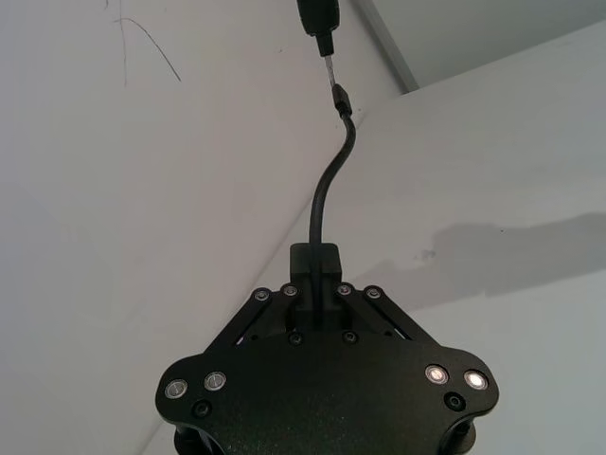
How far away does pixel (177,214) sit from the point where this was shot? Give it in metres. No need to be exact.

about 0.55 metres

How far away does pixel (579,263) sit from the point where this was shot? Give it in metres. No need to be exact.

about 0.35 metres

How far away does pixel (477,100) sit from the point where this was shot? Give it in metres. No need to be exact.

about 0.68 metres

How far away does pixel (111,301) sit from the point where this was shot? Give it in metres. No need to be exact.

about 0.45 metres

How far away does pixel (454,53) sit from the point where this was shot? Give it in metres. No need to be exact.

about 0.87 metres

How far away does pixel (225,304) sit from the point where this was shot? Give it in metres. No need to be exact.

about 0.59 metres

